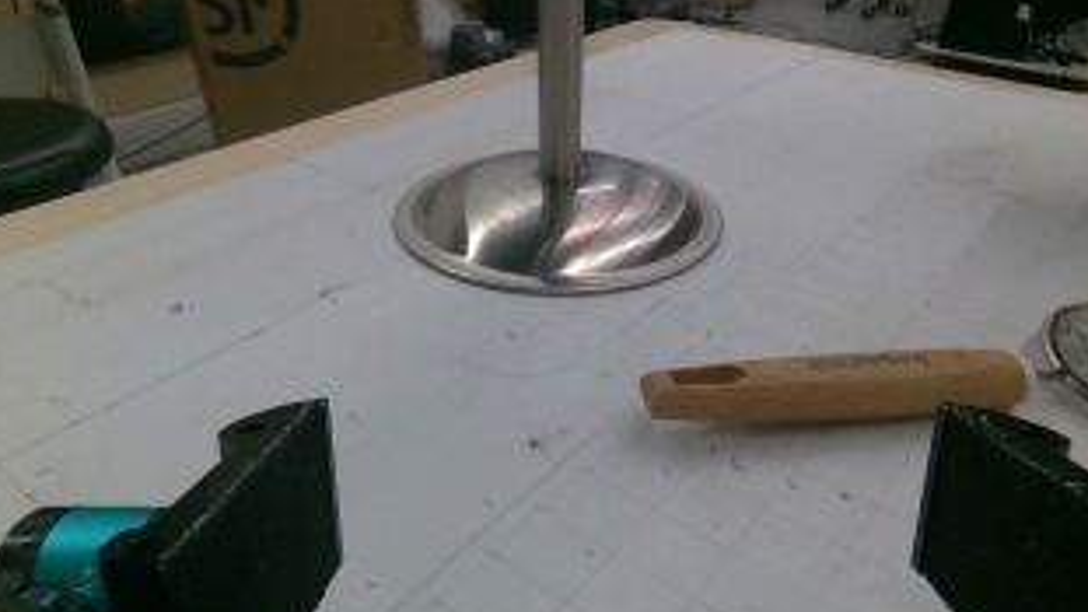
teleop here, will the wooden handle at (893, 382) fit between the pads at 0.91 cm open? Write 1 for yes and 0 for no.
0

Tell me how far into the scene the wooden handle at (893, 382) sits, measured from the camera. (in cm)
roughly 23.0 cm

